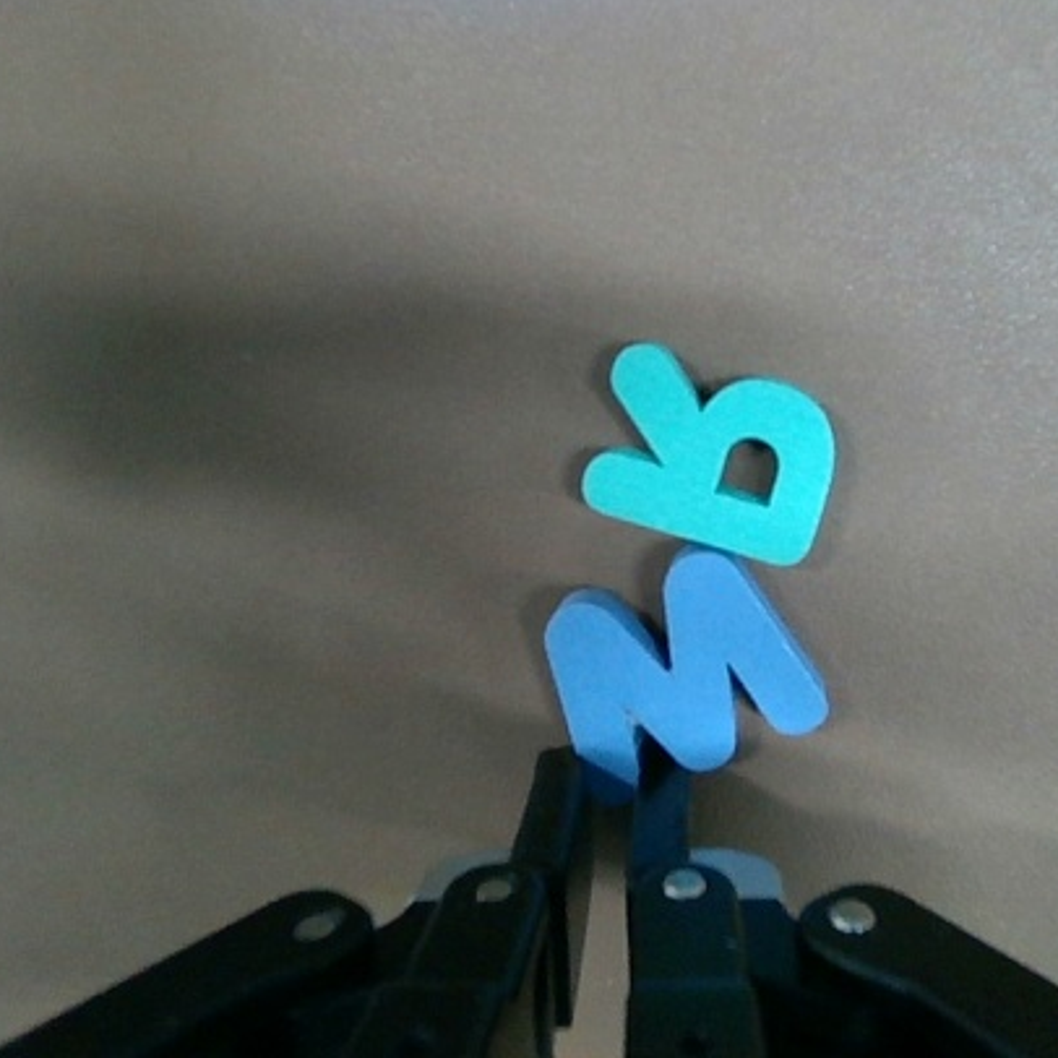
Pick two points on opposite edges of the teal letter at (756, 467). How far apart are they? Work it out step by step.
True size ≈ 2.8 cm
Endpoints: (642, 433), (829, 489)
Apparent size = √((829 - 642)² + (489 - 433)²) = 195 px
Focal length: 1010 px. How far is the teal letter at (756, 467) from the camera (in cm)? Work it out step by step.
Depth = focal length · true size / apparent size = 1010 · 2.8 / 195 = 14.5 cm
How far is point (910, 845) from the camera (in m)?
0.155
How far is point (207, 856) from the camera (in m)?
0.167
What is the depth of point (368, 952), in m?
0.110
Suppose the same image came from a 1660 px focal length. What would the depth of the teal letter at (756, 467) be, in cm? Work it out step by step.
Depth = focal length · true size / apparent size = 1660 · 2.8 / 195 = 23.8 cm
